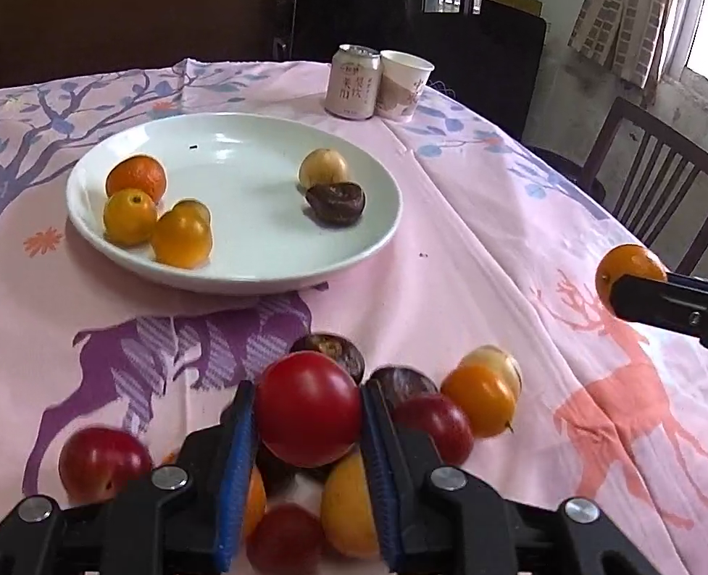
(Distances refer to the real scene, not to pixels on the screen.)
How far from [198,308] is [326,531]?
0.15 metres

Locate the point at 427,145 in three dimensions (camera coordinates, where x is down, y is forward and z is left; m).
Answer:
(-0.169, 0.511, -0.091)

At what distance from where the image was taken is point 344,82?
1.676 feet

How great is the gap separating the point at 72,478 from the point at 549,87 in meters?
1.85

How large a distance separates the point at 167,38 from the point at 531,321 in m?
1.15

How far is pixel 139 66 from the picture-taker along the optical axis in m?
0.99

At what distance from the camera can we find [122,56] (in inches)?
37.53

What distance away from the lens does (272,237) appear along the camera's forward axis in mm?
314

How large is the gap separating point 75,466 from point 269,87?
0.56m

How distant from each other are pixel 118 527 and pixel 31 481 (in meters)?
0.15

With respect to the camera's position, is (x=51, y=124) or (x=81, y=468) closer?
(x=81, y=468)

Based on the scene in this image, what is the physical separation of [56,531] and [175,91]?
574mm

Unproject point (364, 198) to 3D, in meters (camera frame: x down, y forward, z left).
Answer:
(-0.068, 0.336, -0.008)

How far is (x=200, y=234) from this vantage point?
253 mm

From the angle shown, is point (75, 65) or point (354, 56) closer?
point (354, 56)

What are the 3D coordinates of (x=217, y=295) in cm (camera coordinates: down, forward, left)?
(0.5, 26.5, 8.4)

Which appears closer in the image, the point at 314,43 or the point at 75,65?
the point at 75,65

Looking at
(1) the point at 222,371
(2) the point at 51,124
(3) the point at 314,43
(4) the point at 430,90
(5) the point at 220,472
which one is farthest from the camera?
(3) the point at 314,43

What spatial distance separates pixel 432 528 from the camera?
0.230 feet

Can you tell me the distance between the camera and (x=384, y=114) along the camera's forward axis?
0.56 metres

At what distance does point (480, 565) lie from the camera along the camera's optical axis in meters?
0.06

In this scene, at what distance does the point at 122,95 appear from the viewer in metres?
0.48

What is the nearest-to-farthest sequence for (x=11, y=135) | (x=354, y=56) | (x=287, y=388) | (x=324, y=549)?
(x=287, y=388) → (x=324, y=549) → (x=11, y=135) → (x=354, y=56)
